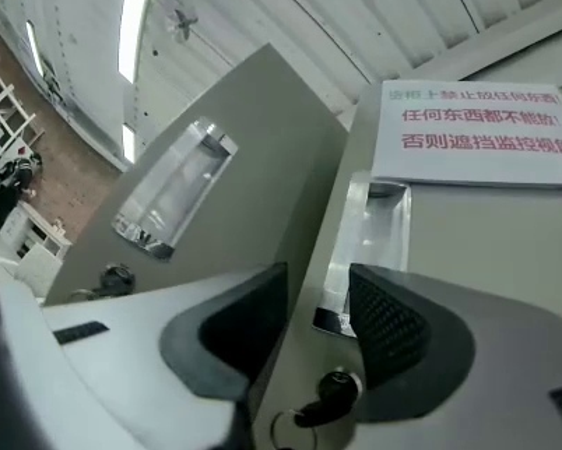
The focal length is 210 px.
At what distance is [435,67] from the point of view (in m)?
0.731

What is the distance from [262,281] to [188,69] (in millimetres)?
2209

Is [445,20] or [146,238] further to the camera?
[445,20]

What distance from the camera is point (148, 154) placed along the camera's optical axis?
0.445 feet

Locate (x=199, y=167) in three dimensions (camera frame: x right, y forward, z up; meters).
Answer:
(-0.064, 0.158, 0.042)

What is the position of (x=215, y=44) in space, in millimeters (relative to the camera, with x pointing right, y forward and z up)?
(-571, 1238, 1342)

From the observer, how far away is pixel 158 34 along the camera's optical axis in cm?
128.4

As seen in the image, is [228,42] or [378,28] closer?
[378,28]

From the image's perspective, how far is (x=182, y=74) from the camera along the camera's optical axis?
5.383ft

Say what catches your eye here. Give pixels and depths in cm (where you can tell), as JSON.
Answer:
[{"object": "locker door", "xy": [235, 129], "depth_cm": 17.6}, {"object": "key", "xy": [332, 393]}, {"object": "printed notice", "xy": [487, 140]}]

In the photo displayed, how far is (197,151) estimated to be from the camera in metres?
0.157

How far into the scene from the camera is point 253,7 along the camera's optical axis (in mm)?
900

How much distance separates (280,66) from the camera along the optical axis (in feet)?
0.690

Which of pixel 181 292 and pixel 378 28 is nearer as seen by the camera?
pixel 181 292

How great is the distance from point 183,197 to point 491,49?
1321 mm

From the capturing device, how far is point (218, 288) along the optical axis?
3.58 inches

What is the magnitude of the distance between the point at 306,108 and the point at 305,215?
0.136 m

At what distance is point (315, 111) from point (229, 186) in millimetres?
159
